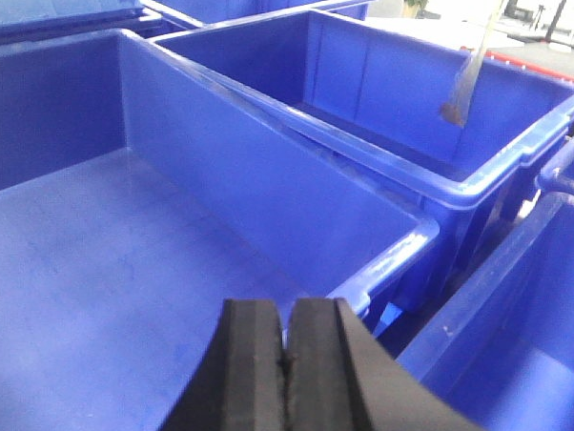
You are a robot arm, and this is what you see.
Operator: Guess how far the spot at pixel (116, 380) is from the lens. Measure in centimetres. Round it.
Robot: 39 centimetres
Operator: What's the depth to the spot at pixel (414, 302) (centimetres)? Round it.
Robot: 44 centimetres
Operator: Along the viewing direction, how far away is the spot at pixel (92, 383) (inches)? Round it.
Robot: 15 inches
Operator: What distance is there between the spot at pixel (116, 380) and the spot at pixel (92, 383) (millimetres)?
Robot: 18 millimetres
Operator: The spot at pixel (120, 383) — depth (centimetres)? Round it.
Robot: 39 centimetres
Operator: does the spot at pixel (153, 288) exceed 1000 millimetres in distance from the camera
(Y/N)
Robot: N
